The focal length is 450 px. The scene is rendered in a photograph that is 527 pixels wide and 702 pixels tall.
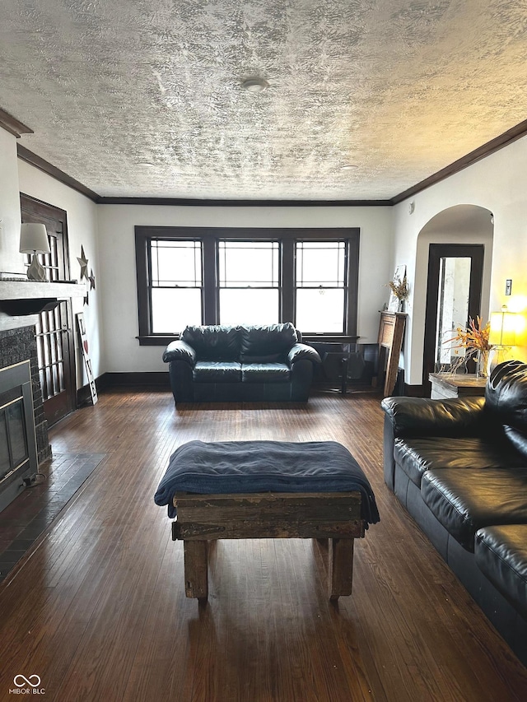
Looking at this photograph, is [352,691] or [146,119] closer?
[352,691]

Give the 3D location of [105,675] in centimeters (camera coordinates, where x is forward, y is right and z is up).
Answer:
(172, -60, -123)

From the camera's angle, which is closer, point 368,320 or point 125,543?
point 125,543

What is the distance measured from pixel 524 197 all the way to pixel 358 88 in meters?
1.70

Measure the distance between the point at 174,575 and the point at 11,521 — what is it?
1.25 metres

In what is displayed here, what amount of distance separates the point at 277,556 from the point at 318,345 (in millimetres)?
4664

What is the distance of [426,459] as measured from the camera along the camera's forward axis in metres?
2.67

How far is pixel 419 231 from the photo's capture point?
5750mm

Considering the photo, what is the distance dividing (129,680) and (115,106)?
3.35 meters

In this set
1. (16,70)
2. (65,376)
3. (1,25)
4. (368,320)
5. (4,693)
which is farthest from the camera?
(368,320)

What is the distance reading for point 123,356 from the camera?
702 centimetres

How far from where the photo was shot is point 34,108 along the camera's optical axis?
3248 millimetres

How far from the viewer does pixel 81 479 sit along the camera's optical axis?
11.5 ft

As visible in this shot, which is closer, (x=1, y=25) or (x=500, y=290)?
(x=1, y=25)

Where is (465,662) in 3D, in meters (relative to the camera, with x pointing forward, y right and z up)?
(1.78, 0.79, -1.22)

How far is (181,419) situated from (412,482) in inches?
121

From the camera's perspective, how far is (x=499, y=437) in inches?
119

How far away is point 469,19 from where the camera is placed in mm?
2133

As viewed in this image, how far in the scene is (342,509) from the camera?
203cm

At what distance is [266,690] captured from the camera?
5.42ft

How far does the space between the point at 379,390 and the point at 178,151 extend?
4307mm

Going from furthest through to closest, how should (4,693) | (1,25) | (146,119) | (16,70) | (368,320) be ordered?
(368,320), (146,119), (16,70), (1,25), (4,693)

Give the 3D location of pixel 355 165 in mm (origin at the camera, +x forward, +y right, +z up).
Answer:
(4773, 967, 1961)
